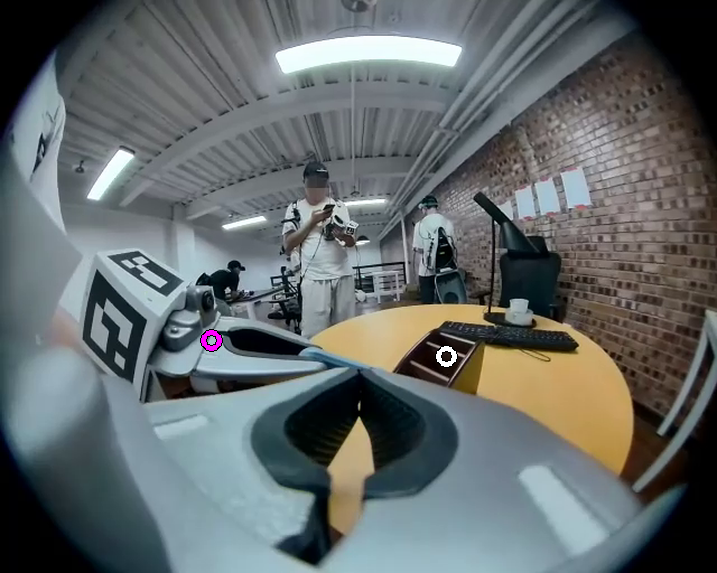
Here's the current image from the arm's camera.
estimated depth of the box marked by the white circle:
0.26m
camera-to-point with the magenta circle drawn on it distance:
0.10m
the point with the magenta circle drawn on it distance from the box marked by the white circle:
0.32m
